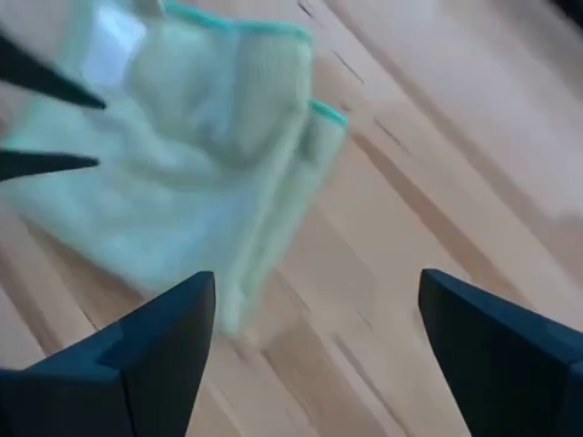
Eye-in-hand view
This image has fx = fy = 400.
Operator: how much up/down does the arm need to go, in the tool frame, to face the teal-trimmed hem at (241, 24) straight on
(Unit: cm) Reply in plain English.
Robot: Move 8.6 centimeters up.
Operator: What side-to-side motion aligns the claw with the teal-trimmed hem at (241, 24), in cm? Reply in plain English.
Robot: 3.8 centimeters to the left.
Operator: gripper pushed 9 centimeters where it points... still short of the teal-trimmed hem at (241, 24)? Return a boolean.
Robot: True
